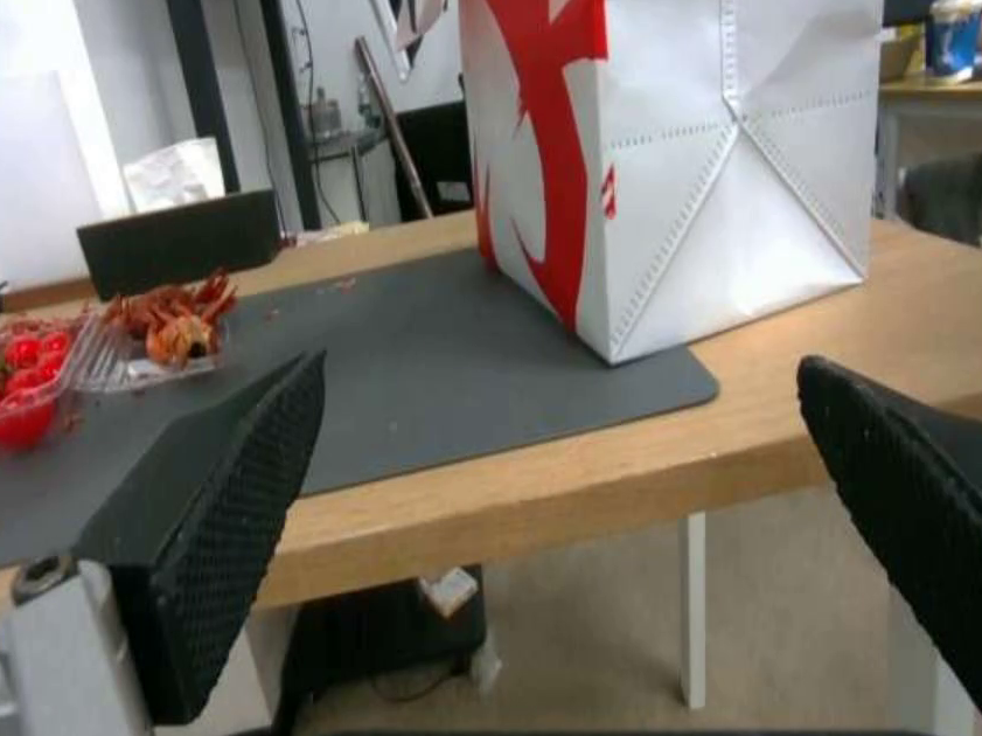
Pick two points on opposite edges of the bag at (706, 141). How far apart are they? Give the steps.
Actual size ≈ 29.5 cm
Opposite edges: (472, 141), (872, 141)
Size in pixels = 872 - 472 = 400 px
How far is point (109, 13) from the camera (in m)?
0.844
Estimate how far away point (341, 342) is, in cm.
43.9
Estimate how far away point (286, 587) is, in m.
0.237
